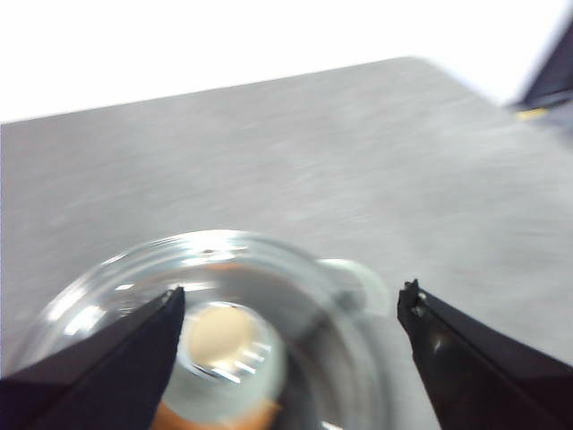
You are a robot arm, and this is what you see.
[request] Which is nearest the camera out of the knob at pixel (x=221, y=338) and the spot at (x=533, y=387)?
[reply] the spot at (x=533, y=387)
[request] Depth of the spot at (x=418, y=73) from the viewer?
[reply] approximately 94.2 cm
[request] Tell me which of the spot at (x=363, y=57) and the spot at (x=214, y=142) is more distant from the lens.
[reply] the spot at (x=363, y=57)
[request] Order the spot at (x=117, y=288) and the spot at (x=77, y=141) by distance to the camera: which is closest?
[reply] the spot at (x=117, y=288)
[request] How far does the camera sit from the spot at (x=149, y=310)?
[reply] approximately 10.9 cm
[request] Determine the distance from the knob at pixel (x=221, y=338) to the spot at (x=363, y=57).
[reply] approximately 85.9 cm
